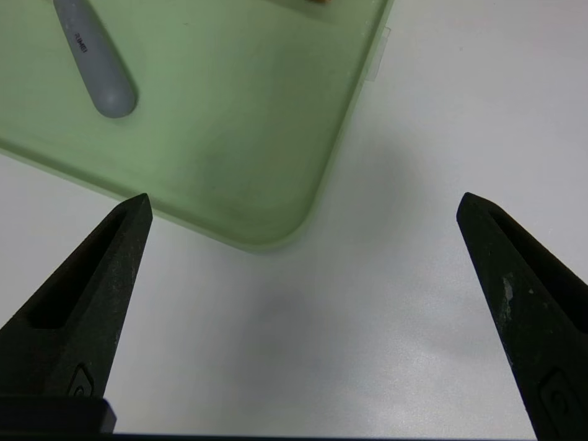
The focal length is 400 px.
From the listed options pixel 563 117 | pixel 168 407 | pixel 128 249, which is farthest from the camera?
pixel 168 407

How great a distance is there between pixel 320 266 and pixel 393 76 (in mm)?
111

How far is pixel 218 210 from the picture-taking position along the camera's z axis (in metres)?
0.231

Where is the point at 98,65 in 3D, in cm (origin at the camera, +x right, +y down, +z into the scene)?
(-11.0, -8.8, 21.9)

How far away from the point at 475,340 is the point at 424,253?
0.168 ft

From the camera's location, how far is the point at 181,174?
234 mm

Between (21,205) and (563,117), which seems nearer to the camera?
(563,117)

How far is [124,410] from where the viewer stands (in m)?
0.236

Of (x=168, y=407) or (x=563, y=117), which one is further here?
(x=168, y=407)

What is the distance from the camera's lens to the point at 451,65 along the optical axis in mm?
220

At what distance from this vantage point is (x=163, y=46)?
0.781 ft

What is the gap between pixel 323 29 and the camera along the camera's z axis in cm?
22.6

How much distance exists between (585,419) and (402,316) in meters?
0.150

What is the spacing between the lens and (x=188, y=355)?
0.232 metres

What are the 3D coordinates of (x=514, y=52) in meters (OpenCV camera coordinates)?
(0.114, -0.087, 0.216)

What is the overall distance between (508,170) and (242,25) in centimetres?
16.6

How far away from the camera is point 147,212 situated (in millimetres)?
115

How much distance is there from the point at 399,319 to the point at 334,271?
0.042m

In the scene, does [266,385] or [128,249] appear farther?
[266,385]

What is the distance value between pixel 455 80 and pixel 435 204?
67 mm

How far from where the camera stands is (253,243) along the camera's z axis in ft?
0.747

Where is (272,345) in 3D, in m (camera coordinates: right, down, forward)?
(-0.013, 0.071, 0.226)

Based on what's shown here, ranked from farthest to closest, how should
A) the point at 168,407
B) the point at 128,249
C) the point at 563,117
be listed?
the point at 168,407
the point at 563,117
the point at 128,249
